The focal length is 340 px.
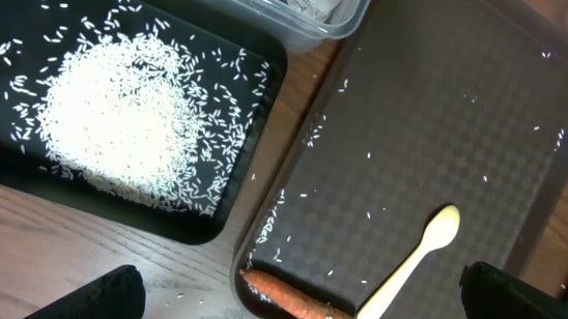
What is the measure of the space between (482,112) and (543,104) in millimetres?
82

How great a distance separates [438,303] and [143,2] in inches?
16.62

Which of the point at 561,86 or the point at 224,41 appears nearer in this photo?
the point at 224,41

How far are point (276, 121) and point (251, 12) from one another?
0.10m

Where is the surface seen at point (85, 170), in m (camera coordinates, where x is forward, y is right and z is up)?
(0.299, -0.172, -0.010)

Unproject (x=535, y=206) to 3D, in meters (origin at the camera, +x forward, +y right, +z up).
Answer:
(0.374, 0.292, -0.055)

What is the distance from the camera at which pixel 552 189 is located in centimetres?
37.4

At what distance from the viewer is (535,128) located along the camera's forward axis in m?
0.37

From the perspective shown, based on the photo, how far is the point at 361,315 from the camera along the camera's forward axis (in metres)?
0.34

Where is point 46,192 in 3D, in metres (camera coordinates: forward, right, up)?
(0.285, -0.197, -0.027)

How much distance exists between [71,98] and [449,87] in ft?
1.19

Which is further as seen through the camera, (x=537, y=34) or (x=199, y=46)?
(x=537, y=34)

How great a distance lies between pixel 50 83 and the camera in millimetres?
292

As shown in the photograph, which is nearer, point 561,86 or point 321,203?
point 321,203

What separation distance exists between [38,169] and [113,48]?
0.12 m

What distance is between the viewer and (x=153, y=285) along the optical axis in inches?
12.41

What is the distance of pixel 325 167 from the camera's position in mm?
333

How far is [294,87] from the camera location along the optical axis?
0.33 m

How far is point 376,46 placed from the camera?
1.102 feet

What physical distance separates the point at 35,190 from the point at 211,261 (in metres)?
0.16

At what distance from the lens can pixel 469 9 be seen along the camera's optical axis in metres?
0.35
